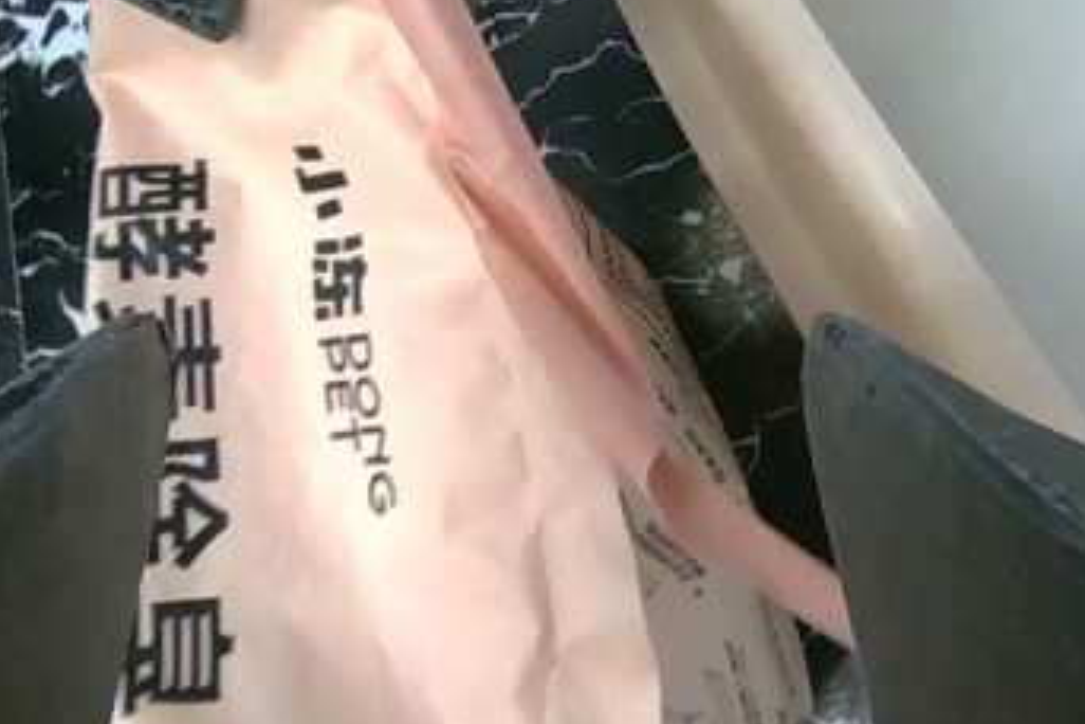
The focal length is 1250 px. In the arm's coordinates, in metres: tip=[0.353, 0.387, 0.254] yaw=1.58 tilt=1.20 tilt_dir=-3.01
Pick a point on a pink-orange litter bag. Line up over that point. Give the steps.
Pink-orange litter bag: at (464, 677)
Where the gripper would land: (612, 415)
Error right in the picture ≈ -0.031 m
Error up in the picture ≈ -0.041 m
Picture right, in the arm's axes = (cos(yaw), sin(yaw)) = (cos(1.58), sin(1.58)) = (-0.009, 1.000)
Picture up, in the arm's axes = (-sin(yaw), cos(yaw)) = (-1.000, -0.009)
Move = error right × picture right + error up × picture up = -0.031 × (-0.009, 1.000) + (-0.041) × (-1.000, -0.009) = (0.041, -0.031) m
Target = tip + move = (0.353, 0.387) + (0.041, -0.031) = (0.394, 0.356) m
Length of the move = √(0.041² + (-0.031)²) = 0.051 m
Lined up before the move (within 0.02 m)? 0.051 ≥ 0.02, so no
